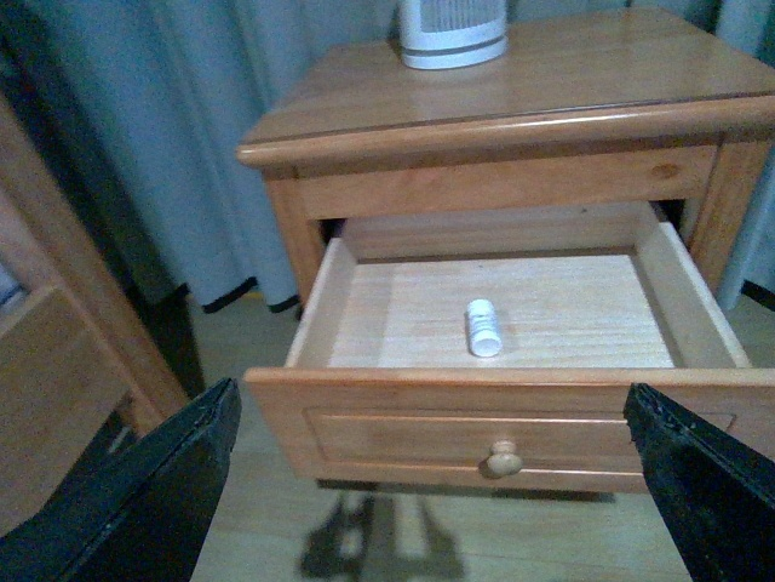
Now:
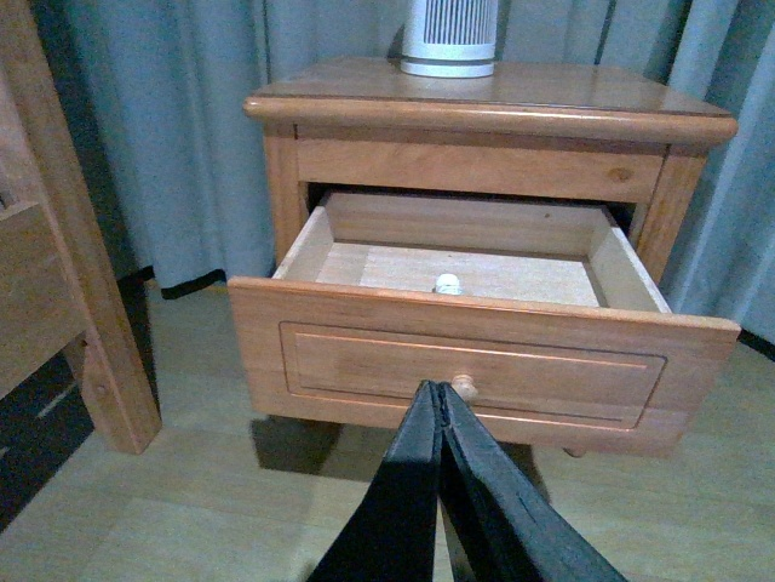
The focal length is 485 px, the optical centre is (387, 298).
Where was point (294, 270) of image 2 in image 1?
[315, 328]
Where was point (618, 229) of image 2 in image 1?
[667, 224]
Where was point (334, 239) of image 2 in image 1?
[357, 261]
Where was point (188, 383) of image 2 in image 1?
hidden
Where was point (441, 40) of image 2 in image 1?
[442, 27]
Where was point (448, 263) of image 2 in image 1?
[480, 277]
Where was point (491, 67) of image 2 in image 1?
[503, 42]
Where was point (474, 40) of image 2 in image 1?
[479, 19]
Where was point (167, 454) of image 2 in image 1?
[230, 481]
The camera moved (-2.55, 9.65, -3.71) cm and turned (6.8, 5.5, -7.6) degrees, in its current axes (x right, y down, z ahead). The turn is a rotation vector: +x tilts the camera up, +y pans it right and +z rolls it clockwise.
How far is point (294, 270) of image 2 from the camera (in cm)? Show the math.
Same point in image 1: (315, 328)
Lens distortion: small
Corrected for the turn = (315, 328) rotated by (-6.8, -5.5, 7.6) degrees = (258, 374)
Disparity in y = 374 - 270 = 104 px
Pixels from centre = 374 - 298 = 76 px
Depth = (focal length * move down - pixels from centre * move ahead) / disparity = (485 * 9.65 - 76 * (-3.71)) / 104 = (4680.25 - (-281.96)) / 104 = 4962.21 / 104 = 47.7 cm
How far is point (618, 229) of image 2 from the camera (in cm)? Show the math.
Same point in image 1: (667, 224)
Lens distortion: small
Corrected for the turn = (667, 224) rotated by (-6.8, -5.5, 7.6) degrees = (610, 317)
Disparity in y = 317 - 229 = 88 px
Pixels from centre = 317 - 298 = 19 px
Depth = (focal length * move down - pixels from centre * move ahead) / disparity = (485 * 9.65 - 19 * (-3.71)) / 88 = (4680.25 - (-70.49)) / 88 = 4750.74 / 88 = 54.0 cm
